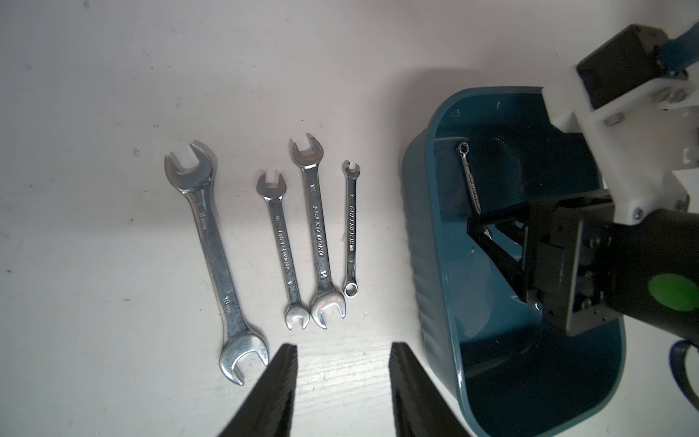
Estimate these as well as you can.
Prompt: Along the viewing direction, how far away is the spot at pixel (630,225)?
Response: about 122 mm

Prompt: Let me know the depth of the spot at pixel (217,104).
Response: about 199 mm

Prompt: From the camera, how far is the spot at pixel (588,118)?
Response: about 127 mm

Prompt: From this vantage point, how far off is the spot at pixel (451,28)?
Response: about 260 mm

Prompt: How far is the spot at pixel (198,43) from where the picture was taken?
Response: about 198 mm

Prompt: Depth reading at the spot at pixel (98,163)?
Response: about 177 mm

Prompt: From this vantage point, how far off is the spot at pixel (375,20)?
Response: about 238 mm

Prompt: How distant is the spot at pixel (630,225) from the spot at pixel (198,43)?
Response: about 305 mm

